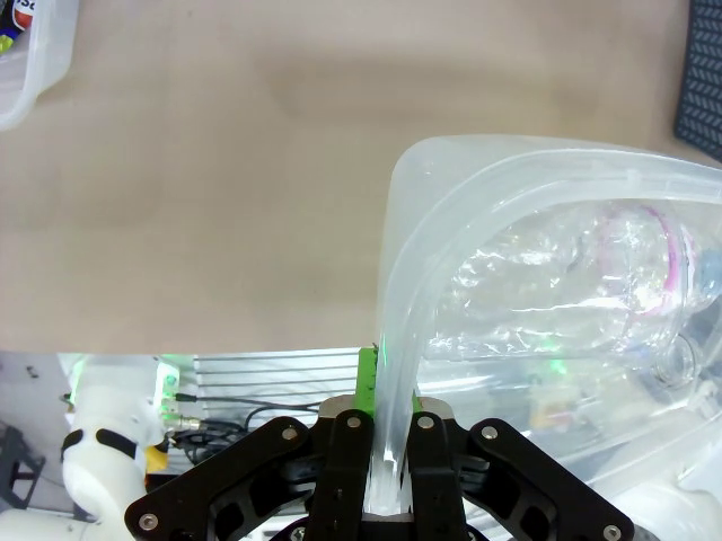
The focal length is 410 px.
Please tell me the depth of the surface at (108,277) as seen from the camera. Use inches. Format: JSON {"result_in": 14}
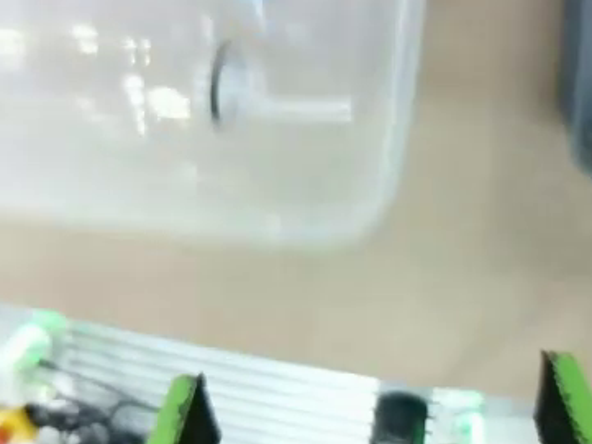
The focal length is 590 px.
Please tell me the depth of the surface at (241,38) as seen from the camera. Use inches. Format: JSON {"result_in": 20}
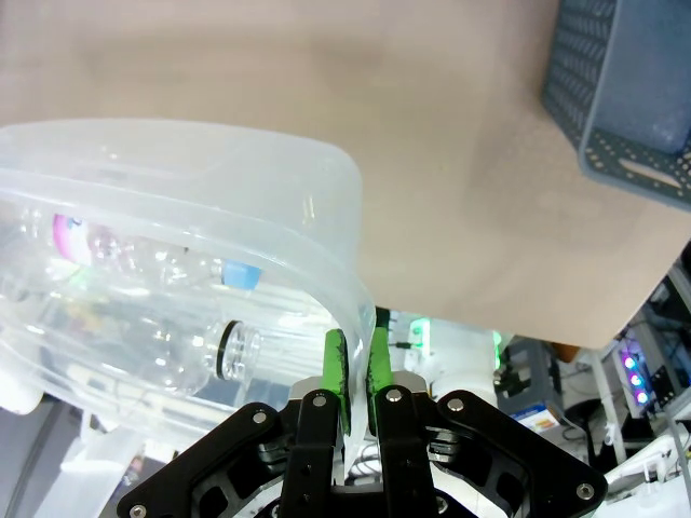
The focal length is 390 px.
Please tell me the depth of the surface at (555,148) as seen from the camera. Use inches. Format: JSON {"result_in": 14}
